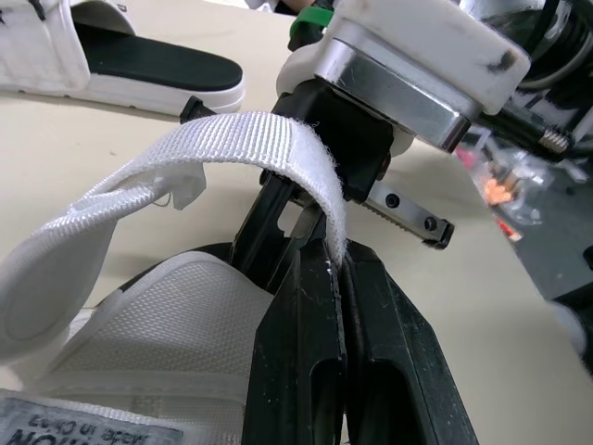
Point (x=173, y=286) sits 9.8 centimetres from the camera.
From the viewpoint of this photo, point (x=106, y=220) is 8.1 centimetres away.
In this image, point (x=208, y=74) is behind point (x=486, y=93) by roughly 21.7 centimetres.
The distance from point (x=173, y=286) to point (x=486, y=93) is 9.3 centimetres.
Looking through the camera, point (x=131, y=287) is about 9.8 centimetres away.
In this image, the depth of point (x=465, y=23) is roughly 8.0 centimetres.
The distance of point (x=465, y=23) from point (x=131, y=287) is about 10.5 centimetres.
